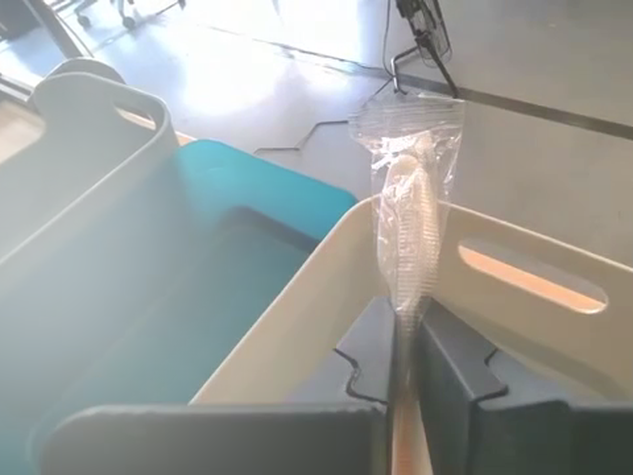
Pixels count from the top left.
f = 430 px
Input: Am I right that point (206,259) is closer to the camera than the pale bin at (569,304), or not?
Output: No
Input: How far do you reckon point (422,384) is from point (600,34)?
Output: 2.28 m
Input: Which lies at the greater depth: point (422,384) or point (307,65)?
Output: Point (307,65)
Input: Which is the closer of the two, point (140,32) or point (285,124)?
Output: Point (285,124)
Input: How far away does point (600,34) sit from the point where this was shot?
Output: 1.76 m
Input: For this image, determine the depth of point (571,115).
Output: 1.49 m
